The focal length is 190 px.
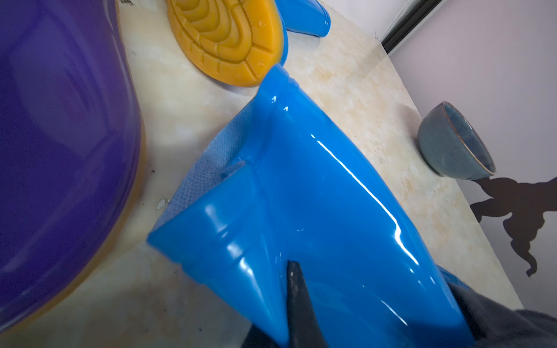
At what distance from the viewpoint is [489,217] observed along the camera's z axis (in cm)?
41.8

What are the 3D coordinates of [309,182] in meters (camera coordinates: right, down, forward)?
(0.014, 0.007, 0.093)

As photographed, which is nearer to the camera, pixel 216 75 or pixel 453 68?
pixel 216 75

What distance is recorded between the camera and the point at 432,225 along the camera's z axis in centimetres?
28.0

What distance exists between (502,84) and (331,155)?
0.594 m

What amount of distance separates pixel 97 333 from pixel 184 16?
0.203 m

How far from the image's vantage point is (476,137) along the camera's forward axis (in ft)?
1.243

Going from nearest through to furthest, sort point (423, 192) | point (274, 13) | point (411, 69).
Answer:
1. point (274, 13)
2. point (423, 192)
3. point (411, 69)

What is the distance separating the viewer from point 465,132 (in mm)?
387

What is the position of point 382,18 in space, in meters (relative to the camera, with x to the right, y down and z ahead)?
(0.306, -0.418, 0.578)

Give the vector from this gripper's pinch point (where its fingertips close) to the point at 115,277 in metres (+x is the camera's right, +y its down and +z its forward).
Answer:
(-0.083, 0.001, 0.003)

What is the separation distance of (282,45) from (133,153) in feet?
0.391

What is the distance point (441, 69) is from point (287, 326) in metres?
0.703

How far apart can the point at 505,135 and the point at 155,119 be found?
2.071 feet

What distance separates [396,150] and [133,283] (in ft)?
1.171

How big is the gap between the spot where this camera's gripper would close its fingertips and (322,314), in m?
0.027

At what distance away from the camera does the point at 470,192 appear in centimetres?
44.7

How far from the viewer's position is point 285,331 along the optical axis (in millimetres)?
60

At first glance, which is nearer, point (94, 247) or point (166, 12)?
point (94, 247)

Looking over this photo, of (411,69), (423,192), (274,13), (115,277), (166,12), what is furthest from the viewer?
(411,69)

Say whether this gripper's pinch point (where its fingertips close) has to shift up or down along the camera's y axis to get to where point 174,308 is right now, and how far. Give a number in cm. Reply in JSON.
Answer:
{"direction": "down", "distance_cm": 2.0}

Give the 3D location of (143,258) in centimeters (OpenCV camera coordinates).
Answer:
(-7.5, 4.6, 10.6)

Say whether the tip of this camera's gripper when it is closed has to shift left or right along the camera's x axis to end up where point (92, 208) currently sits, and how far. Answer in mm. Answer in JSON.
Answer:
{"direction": "left", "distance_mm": 75}

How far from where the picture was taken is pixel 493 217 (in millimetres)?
414

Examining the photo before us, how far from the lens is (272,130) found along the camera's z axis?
9.1cm

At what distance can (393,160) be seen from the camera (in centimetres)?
30.3

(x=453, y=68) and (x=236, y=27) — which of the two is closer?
(x=236, y=27)
